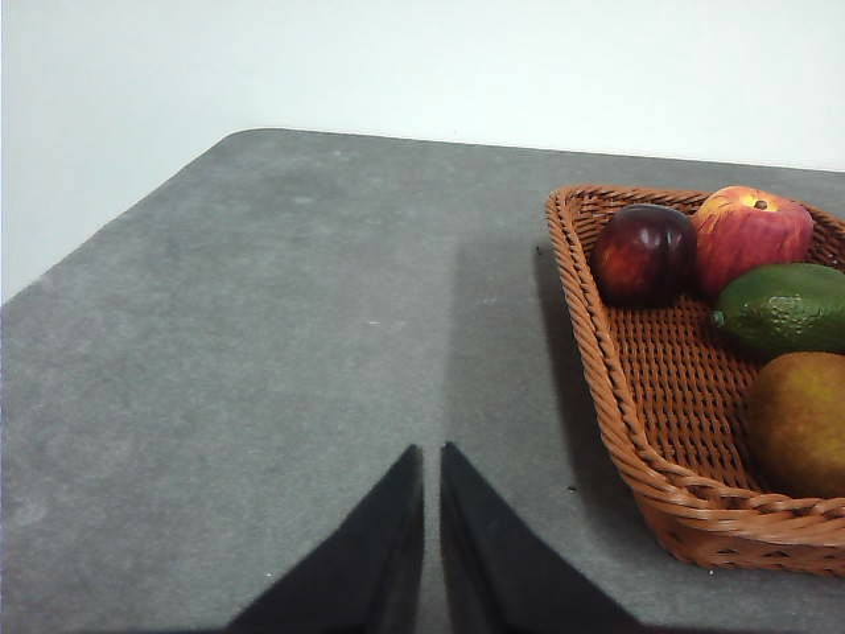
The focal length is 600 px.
Hey, can you tell me if the dark purple fruit at (x=643, y=251) is wider than 100 mm?
=> No.
Across the image, toward the dark purple fruit at (x=643, y=251), which way does the green fruit at (x=779, y=309) need to go? Left or right?
=> left
what move in the camera's directions, left/right, up/down and forward/back, gets the green fruit at (x=779, y=309) to where the basket at (x=667, y=386) is? Report lengths in millimetres. Count right and down and forward as positive.
=> [-57, 41, 5]
